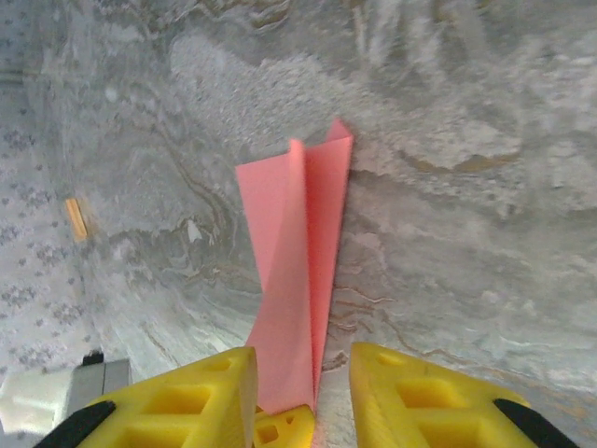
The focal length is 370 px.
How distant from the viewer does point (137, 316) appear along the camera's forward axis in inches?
17.49

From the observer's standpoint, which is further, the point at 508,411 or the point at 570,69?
the point at 570,69

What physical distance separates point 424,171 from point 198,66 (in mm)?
163

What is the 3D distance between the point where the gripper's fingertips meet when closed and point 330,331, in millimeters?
95

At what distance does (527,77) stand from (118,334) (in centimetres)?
59.1

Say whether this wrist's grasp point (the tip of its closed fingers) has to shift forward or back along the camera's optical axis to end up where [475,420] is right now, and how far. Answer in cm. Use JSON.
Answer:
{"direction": "back", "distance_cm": 3.5}

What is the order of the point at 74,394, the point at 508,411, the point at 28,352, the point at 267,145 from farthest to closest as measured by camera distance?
the point at 28,352 → the point at 267,145 → the point at 74,394 → the point at 508,411

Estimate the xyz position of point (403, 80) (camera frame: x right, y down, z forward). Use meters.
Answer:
(0.037, -0.051, 0.128)

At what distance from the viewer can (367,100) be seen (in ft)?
0.460

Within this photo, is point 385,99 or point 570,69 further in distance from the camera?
point 385,99

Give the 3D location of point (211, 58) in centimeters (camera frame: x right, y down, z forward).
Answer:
(-5.2, -9.7, 21.2)

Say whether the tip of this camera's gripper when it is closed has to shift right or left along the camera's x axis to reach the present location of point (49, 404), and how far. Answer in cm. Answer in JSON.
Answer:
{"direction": "left", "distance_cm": 10.0}

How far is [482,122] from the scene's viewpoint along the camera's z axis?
11.2 centimetres

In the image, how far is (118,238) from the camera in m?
0.434

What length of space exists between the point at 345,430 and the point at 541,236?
14.6 centimetres

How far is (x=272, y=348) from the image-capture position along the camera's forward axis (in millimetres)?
211

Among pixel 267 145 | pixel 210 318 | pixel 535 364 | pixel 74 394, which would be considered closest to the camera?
pixel 535 364

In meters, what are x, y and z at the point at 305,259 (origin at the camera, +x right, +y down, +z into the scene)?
(0.003, 0.017, 0.182)

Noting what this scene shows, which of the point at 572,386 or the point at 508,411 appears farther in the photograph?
the point at 572,386

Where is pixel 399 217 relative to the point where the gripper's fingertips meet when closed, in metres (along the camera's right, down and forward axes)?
(0.038, -0.038, 0.048)

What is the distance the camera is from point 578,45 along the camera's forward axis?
9.1 cm

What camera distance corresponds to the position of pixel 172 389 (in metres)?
0.071

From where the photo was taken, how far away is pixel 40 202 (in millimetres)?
695

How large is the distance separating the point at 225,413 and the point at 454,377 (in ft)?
0.146

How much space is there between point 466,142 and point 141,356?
1.589 ft

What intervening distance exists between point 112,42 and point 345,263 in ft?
0.985

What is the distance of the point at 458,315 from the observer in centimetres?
13.2
